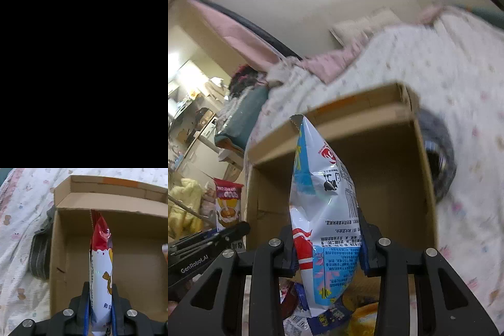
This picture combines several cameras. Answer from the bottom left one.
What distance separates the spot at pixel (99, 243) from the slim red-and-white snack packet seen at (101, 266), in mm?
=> 15 mm
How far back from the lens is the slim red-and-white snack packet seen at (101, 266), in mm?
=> 86 mm
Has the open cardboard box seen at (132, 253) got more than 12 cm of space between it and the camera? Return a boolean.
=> true
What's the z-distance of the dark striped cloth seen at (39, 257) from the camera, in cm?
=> 26.2 cm
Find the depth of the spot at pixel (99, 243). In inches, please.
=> 3.4 in
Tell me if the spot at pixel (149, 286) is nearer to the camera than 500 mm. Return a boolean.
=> true
